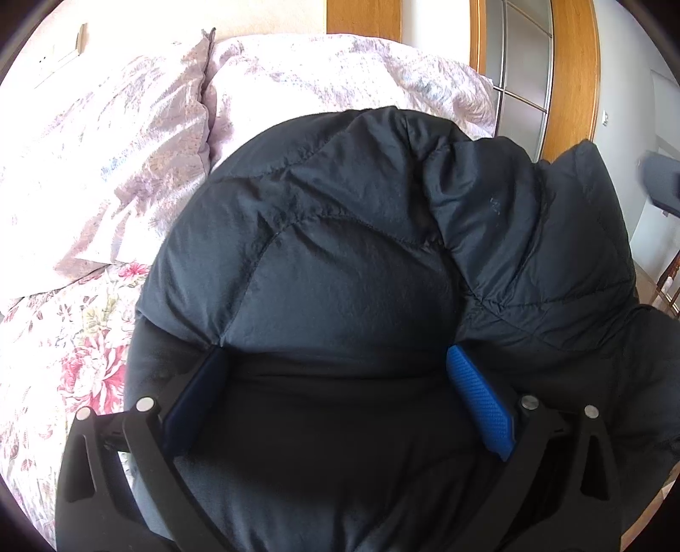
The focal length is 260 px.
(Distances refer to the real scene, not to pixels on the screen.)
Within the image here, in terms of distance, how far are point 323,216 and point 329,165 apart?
2.6 centimetres

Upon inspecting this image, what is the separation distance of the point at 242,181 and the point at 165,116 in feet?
0.896

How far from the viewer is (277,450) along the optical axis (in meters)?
0.082

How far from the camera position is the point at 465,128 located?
0.381 m

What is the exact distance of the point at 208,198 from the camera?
129 mm

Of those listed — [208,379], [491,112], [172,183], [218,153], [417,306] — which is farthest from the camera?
[491,112]

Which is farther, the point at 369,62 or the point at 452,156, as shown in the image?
the point at 369,62

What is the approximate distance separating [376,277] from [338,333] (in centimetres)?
2.8

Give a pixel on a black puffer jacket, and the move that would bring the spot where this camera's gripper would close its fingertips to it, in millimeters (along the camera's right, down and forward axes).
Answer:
(349, 254), offset (5, -45, -21)

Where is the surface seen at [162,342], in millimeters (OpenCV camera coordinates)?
(-90, 33, 109)

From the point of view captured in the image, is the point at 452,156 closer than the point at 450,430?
No

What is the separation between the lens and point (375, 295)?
106mm

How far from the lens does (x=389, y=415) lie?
0.320 feet

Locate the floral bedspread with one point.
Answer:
[63, 339]

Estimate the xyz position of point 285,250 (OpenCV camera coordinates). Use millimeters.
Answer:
(-23, -12, 113)

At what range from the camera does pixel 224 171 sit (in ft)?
0.454

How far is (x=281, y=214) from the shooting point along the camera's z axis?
4.60 inches

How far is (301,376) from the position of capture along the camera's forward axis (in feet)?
0.358

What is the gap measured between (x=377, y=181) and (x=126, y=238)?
33.7cm
